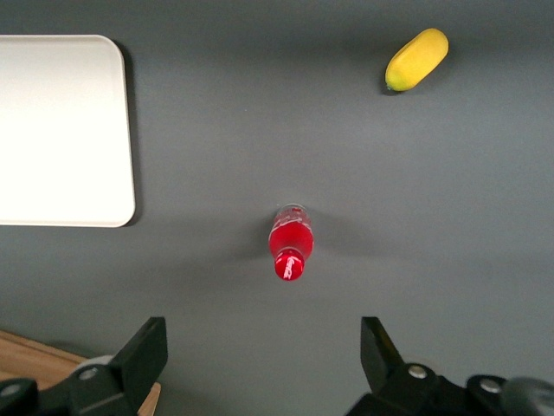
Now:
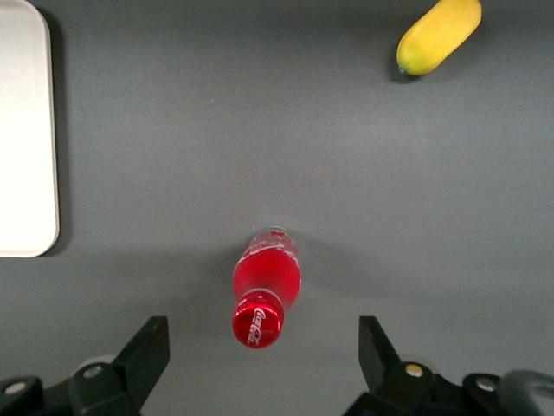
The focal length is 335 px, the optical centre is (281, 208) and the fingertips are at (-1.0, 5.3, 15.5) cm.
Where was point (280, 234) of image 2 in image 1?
[298, 210]
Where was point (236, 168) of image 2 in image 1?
[265, 160]
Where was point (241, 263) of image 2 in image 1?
[275, 231]
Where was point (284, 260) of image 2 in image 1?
[302, 230]
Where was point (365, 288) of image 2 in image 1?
[362, 249]
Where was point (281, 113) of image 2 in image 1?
[297, 118]
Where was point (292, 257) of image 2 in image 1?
[307, 227]
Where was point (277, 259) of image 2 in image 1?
[298, 229]
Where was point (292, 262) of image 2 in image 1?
[307, 231]
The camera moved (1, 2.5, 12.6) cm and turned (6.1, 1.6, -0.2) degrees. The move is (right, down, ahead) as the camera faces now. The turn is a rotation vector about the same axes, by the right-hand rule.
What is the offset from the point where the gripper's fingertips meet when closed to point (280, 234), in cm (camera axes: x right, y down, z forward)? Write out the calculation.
In image 1: (298, 210)
Lens distortion: small, but there's too little parallax to triangulate reliably
Depth: about 32.6 cm
Right of the camera = (x - centre x) * depth / focal length = (280 - 281) * 32.6 / 335 = -0.1 cm
Down from the camera = (y - centre y) * depth / focal length = (234 - 208) * 32.6 / 335 = 2.5 cm
From the fingertips = (right, down, depth) - fingertips = (-0.1, 2.5, 32.6) - (-1.0, 5.3, 15.5) = (0.9, -2.8, 17.1) cm
If I closed now, would that point be between the fingertips? no
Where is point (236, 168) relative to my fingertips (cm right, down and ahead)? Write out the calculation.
In image 1: (265, 160)
Lens distortion: small
Without the rotation = (265, 160) rotated by (-6.1, -1.6, 0.2) degrees = (256, 196)
Disparity in y = 196 - 168 = 28 px
Pixels from centre = 196 - 208 = -12 px
Depth = (focal length * move down - pixels from centre * move ahead) / disparity = (335 * 2.5 - (-12) * 12.6) / 28 = (837.5 - (-151.2)) / 28 = 988.7 / 28 = 35.3 cm
Right of the camera = (x - centre x) * depth / focal length = (236 - 281) * 35.3 / 335 = -4.7 cm
Down from the camera = (y - centre y) * depth / focal length = (168 - 208) * 35.3 / 335 = -4.2 cm
From the fingertips = (right, down, depth) - fingertips = (-4.7, -4.2, 35.3) - (-1.0, 5.3, 15.5) = (-3.7, -9.5, 19.8) cm
If I closed now, would that point be between the fingertips? no
